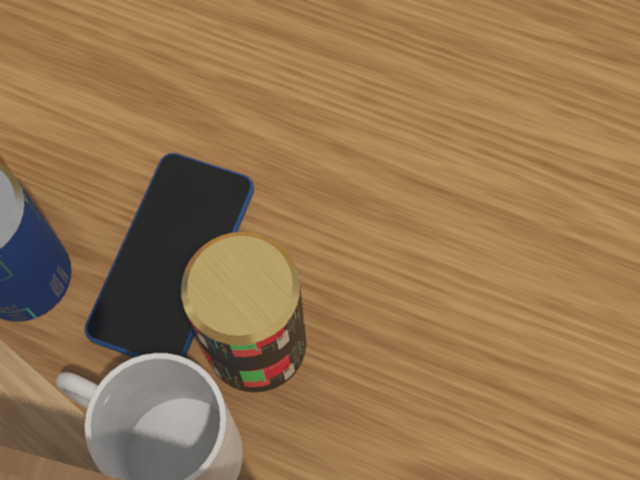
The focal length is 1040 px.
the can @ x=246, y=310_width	62 mm.
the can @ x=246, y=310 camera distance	569 mm.
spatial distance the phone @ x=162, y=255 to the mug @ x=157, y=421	112 mm.
